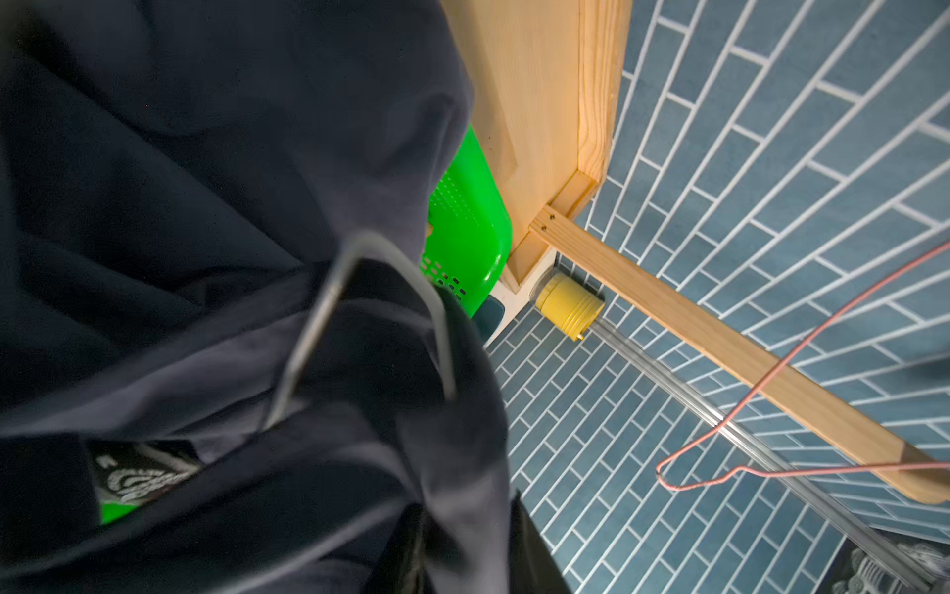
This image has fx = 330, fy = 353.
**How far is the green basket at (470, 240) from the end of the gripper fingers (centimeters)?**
Estimated at 24.3 cm.

